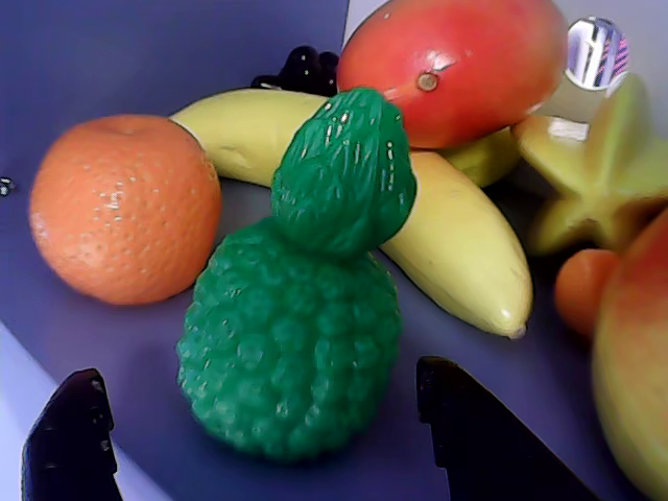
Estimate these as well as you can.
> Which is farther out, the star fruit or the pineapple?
the star fruit
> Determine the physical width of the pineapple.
3 centimetres
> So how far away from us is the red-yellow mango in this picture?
18 centimetres
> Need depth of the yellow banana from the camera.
18 centimetres
